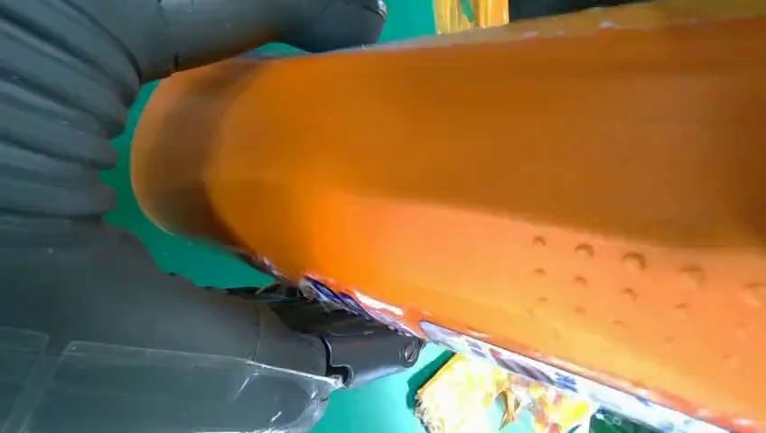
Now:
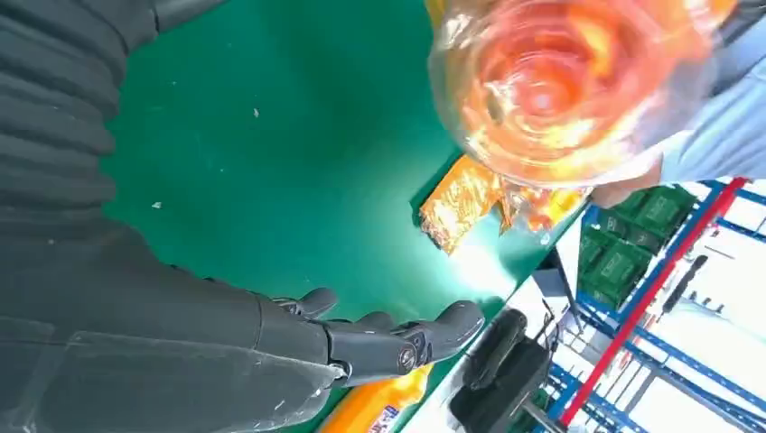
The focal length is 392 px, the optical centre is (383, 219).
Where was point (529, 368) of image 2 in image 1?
out of view
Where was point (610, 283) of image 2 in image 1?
out of view
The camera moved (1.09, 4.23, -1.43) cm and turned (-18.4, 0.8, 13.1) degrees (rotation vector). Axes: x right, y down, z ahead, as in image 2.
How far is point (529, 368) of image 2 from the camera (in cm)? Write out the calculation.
Match in image 1: out of view, so can't triangulate
Depth by eye ≈ 88.7 cm
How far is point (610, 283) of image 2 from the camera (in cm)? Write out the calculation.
Match in image 1: out of view, so can't triangulate
Depth by eye ≈ 244.8 cm
